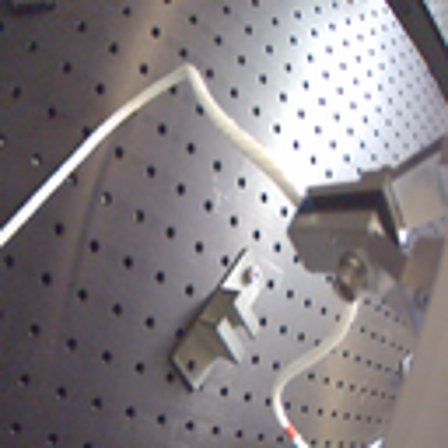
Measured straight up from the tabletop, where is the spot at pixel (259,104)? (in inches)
0.0
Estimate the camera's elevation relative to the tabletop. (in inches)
8.9
